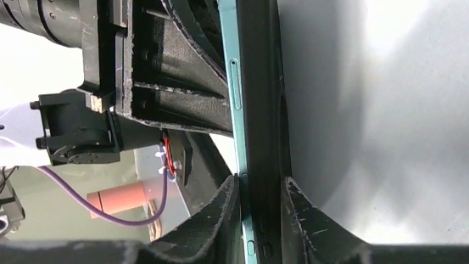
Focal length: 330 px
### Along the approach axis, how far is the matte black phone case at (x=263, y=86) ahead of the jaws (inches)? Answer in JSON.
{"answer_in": 0.7}

